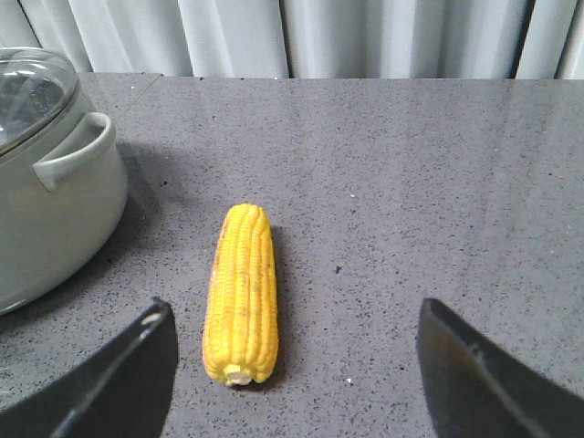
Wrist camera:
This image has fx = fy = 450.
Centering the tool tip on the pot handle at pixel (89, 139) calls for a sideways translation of 16 centimetres left.
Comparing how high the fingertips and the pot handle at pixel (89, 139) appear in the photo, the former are lower.
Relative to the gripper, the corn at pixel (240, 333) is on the left.
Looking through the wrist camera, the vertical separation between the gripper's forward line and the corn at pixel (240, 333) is 10 centimetres down.
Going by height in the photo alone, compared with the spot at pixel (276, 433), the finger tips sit higher.
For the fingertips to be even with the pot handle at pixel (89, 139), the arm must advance 26 centimetres.
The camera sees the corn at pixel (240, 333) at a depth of 29 centimetres.
